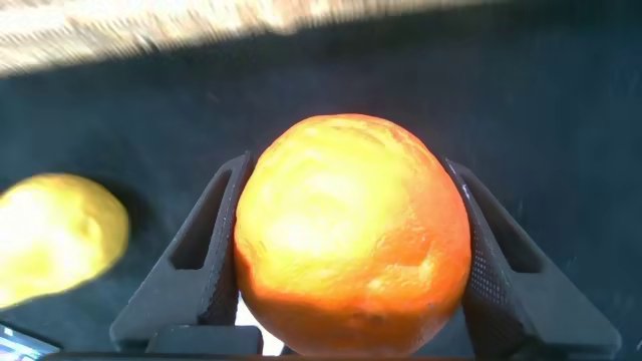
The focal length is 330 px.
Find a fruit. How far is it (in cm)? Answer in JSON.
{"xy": [353, 232], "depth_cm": 7.3}
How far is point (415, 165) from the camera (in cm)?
8.5
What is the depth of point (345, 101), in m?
0.20
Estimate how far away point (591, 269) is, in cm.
21.7
